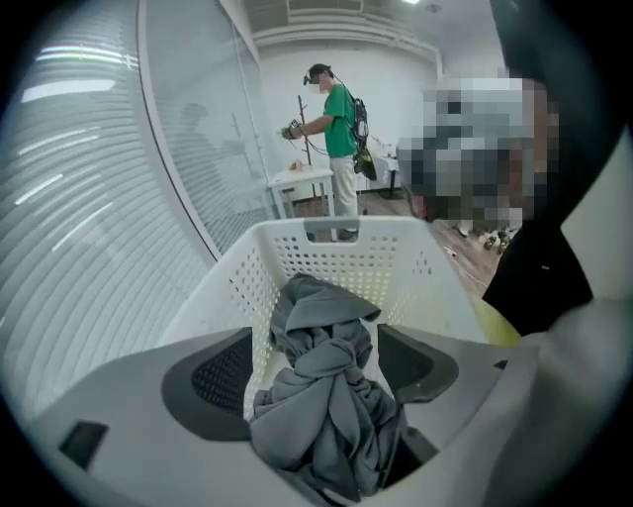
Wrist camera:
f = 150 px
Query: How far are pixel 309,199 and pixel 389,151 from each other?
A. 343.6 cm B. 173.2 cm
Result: B
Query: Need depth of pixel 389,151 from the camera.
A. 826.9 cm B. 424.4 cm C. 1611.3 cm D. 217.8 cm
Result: D
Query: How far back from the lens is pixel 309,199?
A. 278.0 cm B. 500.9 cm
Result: A
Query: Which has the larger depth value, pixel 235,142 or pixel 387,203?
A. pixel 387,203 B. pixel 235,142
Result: A
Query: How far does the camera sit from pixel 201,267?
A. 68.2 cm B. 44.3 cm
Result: B
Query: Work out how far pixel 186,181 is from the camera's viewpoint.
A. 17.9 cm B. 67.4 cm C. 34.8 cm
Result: C
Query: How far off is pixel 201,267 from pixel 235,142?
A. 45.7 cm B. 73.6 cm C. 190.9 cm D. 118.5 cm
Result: B
